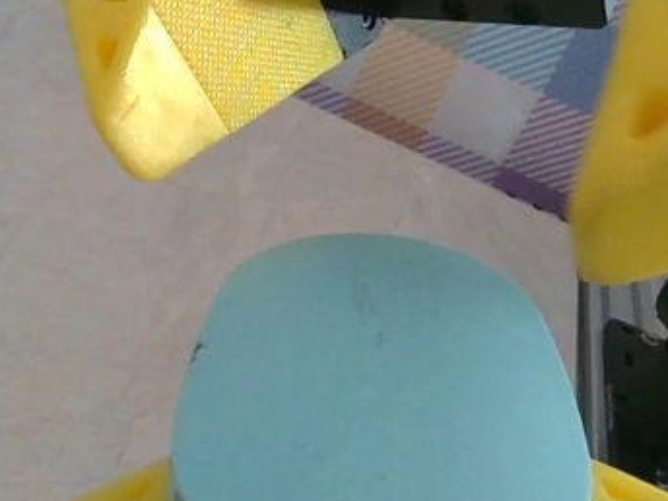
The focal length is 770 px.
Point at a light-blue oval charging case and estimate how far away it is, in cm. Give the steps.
Position in the image: (379, 461)
Edge pixels: (173, 460), (589, 460)
Size in pixels = 589 - 173 = 416 px
Actual size: about 3.6 cm
Distance = focal length * actual size / size in pixels = 770 * 3.6 / 416 = 6.7 cm
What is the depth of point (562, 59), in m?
0.73
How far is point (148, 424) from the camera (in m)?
0.39
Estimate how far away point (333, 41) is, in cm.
16.0
